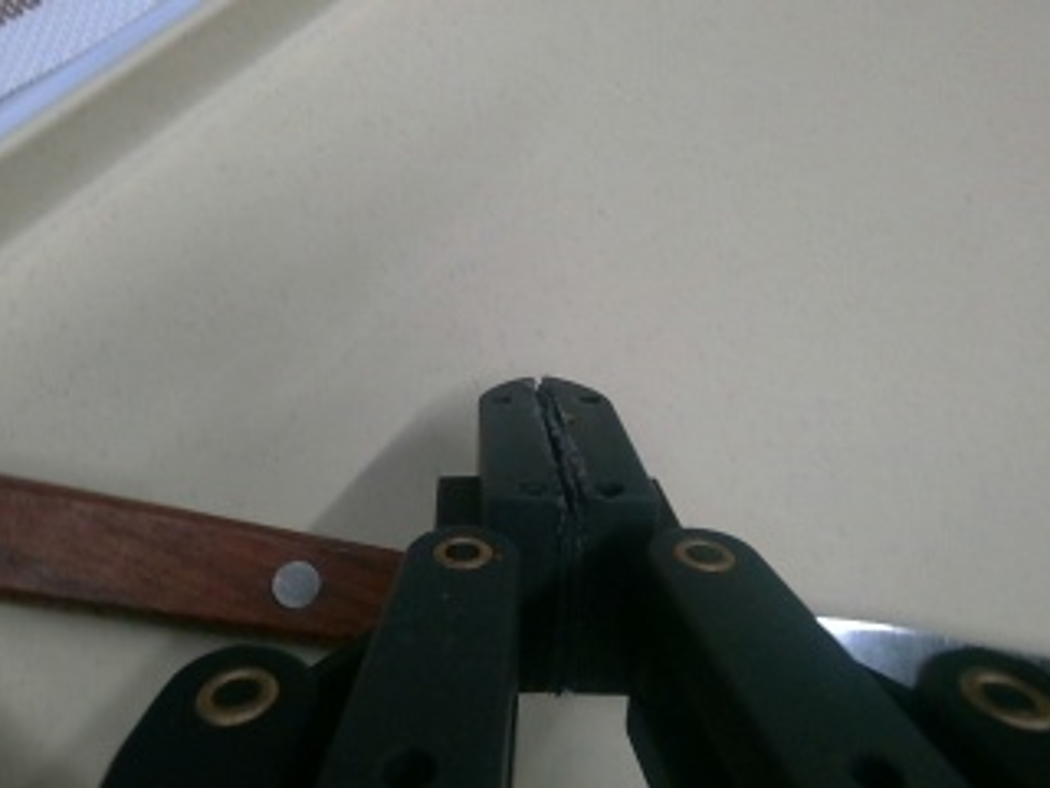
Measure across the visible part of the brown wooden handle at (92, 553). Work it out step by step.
Real size ≈ 1.4 cm
Edges: (85, 606), (100, 496)
Size in pixels = √((100 - 85)² + (606 - 496)²) = 111 px
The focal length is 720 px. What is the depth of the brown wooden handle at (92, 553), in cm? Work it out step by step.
Depth = focal length × real size / size in pixels = 720 × 1.4 / 111 = 9.1 cm
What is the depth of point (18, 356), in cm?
10.9
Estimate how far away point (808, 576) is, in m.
0.12
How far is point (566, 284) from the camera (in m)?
0.13
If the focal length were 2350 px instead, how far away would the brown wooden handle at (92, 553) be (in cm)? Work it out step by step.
Depth = focal length × real size / size in pixels = 2350 × 1.4 / 111 = 29.6 cm
